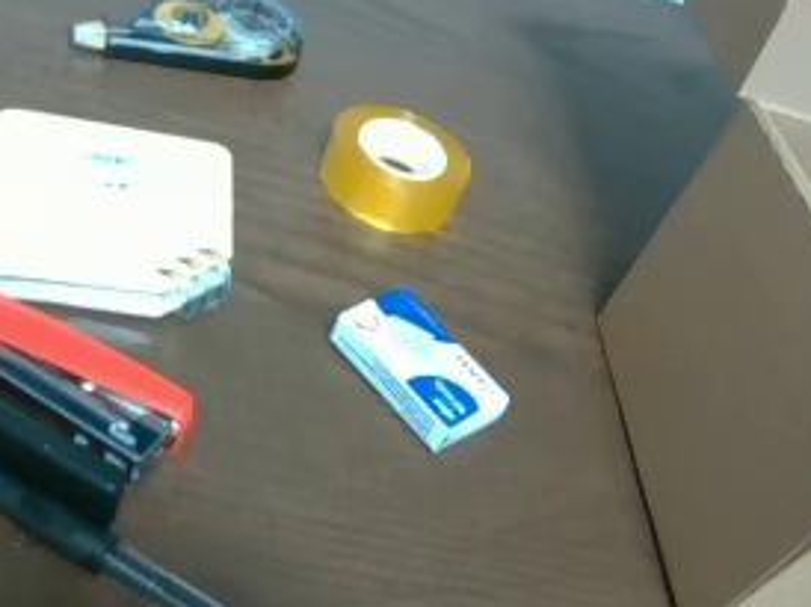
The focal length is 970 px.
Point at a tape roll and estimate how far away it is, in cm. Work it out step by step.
Pixel: (398, 167)
Edge pixels: (330, 144), (459, 196)
Size in pixels = √((459 − 330)² + (196 − 144)²) = 139 px
Real size ≈ 5.2 cm
Distance = focal length × real size ÷ size in pixels = 970 × 5.2 ÷ 139 = 36.3 cm
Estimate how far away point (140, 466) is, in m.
0.249
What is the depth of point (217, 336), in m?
0.301
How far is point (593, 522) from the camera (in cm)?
29.9
